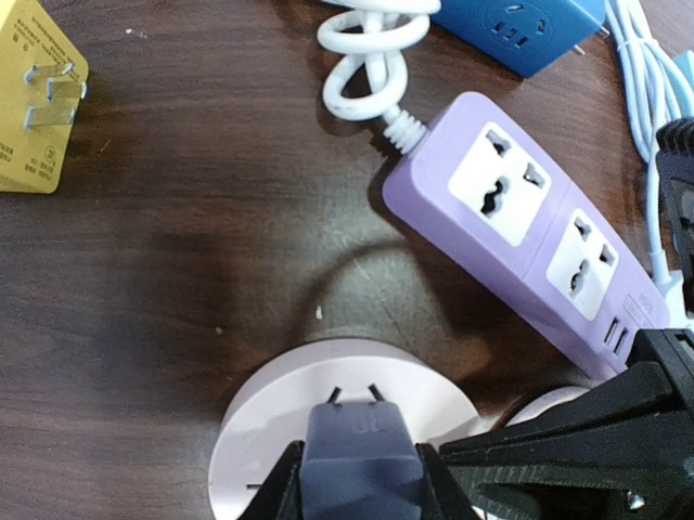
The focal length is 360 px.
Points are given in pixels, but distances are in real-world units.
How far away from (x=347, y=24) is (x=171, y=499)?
8.48 inches

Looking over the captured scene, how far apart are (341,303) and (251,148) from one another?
0.069m

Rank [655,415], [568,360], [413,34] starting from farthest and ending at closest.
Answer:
1. [568,360]
2. [413,34]
3. [655,415]

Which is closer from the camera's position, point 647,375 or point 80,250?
point 647,375

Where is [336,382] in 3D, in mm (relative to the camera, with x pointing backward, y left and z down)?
(-106, 6, 33)

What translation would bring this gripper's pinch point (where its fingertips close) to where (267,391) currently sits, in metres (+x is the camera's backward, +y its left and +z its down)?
(-0.011, 0.028, -0.017)

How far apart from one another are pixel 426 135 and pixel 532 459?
0.351 feet

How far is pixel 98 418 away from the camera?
116 mm

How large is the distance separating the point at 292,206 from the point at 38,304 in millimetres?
117

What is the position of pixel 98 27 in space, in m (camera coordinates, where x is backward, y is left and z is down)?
(-0.115, 0.121, -0.114)

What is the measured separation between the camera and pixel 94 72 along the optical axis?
4.55 inches

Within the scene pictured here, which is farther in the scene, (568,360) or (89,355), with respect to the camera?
(568,360)

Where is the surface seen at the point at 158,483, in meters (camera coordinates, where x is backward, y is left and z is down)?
(-0.121, 0.083, 0.090)

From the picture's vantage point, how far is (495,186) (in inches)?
4.63

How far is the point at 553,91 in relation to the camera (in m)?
0.161

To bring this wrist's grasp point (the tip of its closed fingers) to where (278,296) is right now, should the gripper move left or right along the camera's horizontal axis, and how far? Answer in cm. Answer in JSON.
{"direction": "left", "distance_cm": 3.0}

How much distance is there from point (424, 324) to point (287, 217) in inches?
2.68

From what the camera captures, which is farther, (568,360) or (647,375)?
(568,360)

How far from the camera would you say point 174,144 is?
12.4 centimetres

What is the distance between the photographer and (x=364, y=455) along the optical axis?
7.4 centimetres

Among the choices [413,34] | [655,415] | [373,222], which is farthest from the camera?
[373,222]

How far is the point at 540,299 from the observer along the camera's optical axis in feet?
0.401

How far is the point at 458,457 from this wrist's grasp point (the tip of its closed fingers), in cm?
3.3

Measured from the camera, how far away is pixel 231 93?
0.423 ft

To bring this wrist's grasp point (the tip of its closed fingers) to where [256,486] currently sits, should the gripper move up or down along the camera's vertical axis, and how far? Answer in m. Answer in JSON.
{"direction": "down", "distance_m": 0.022}

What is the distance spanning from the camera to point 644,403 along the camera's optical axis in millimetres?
80

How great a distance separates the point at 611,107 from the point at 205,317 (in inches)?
9.69
